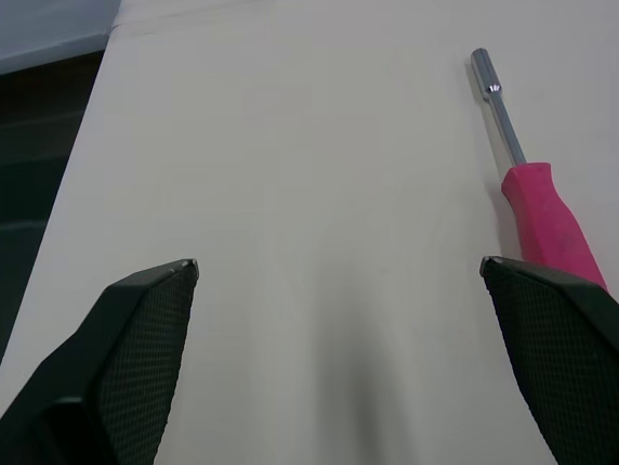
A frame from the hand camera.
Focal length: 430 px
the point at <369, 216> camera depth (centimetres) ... 19.7
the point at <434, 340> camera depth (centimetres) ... 16.3
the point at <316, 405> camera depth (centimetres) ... 15.9
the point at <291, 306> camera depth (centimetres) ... 18.0
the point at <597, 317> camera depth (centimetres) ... 6.6
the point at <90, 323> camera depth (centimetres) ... 6.5
